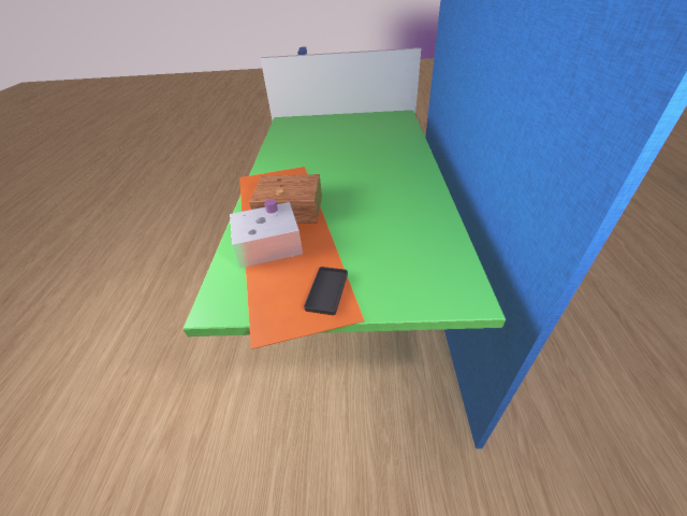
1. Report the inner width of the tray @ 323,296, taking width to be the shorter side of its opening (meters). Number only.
0.06
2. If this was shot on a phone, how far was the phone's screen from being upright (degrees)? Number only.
42
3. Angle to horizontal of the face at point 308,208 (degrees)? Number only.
90
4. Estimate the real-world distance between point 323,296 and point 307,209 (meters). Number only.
0.26
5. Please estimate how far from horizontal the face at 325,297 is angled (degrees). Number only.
0
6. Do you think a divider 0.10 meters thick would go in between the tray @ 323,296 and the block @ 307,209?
yep
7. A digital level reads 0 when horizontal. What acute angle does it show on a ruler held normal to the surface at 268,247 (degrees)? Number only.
0
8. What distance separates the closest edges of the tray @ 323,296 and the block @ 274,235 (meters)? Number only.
0.07
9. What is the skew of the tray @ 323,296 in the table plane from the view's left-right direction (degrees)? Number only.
77
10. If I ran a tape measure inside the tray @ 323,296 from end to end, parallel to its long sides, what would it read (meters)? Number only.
0.11
